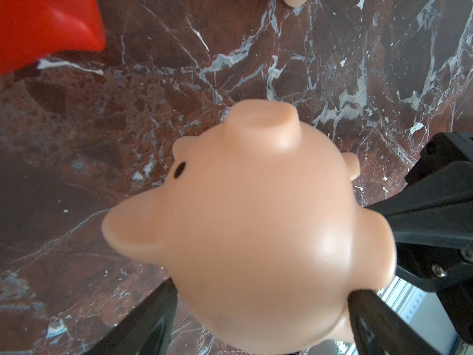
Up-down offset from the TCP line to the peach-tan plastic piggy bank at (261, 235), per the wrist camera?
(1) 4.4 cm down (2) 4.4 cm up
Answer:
2
